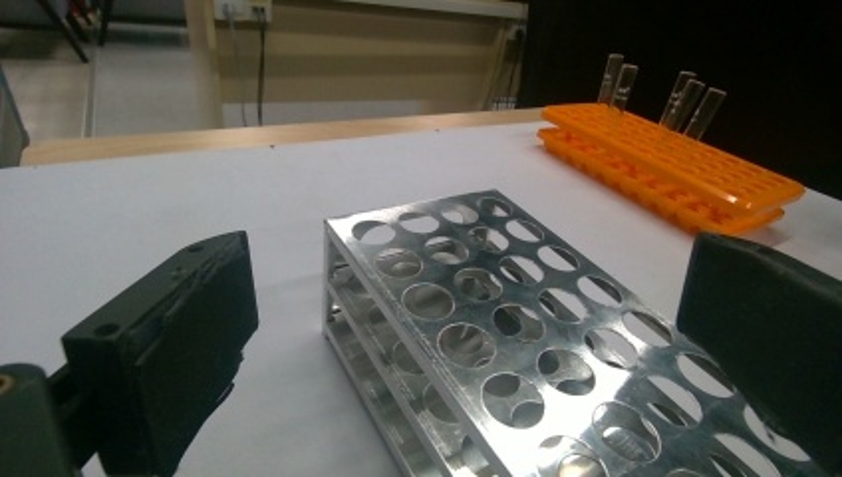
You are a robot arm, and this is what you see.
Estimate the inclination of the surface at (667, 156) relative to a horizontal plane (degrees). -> 3
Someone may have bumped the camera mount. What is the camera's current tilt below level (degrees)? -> 33
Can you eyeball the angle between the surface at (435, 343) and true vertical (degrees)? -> 87
